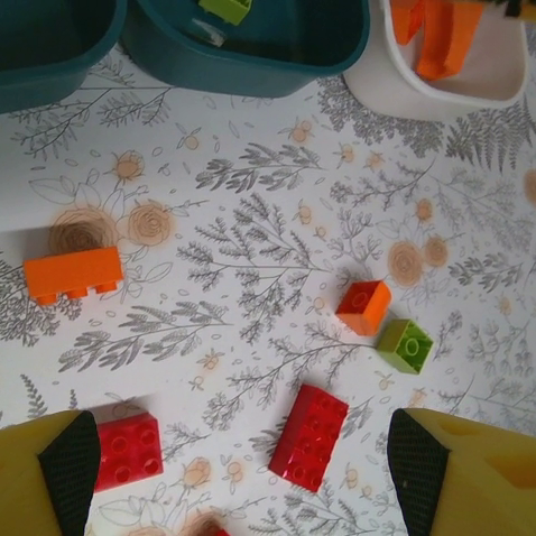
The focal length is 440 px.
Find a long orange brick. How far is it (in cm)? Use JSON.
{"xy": [74, 274], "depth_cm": 22.6}
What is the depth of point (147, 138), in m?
0.283
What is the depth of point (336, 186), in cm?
34.7
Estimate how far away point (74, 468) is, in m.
0.082
